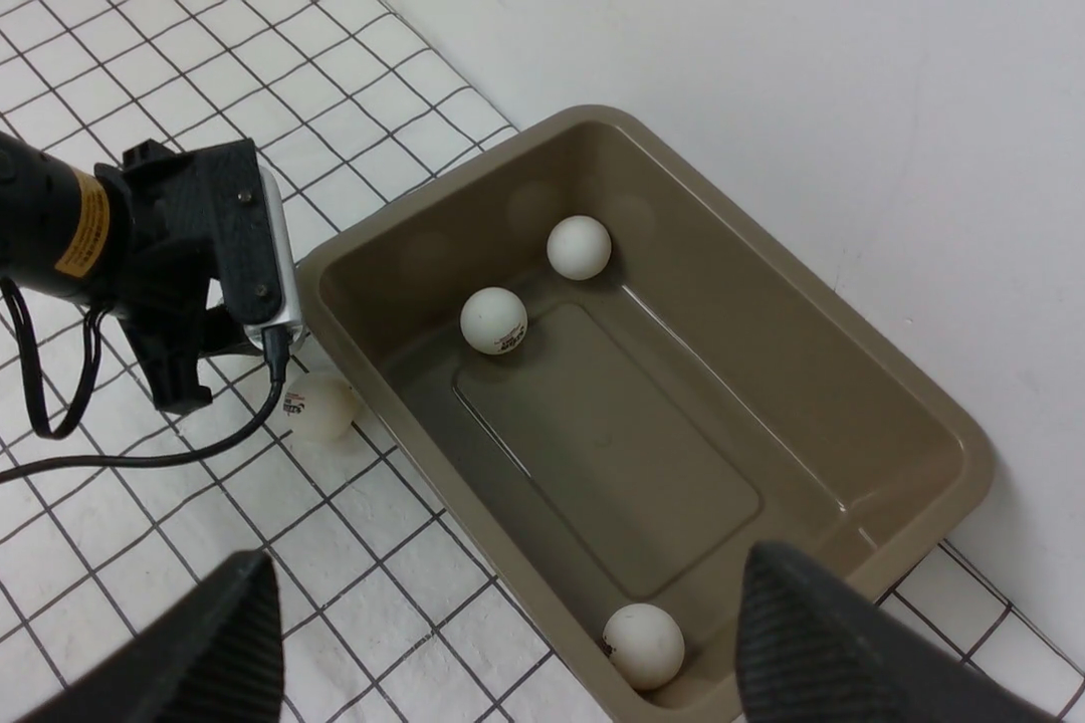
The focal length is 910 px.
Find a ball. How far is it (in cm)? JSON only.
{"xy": [644, 641], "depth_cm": 44.4}
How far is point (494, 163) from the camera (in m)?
0.521
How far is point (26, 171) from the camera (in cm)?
34.6
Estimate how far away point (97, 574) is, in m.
0.486
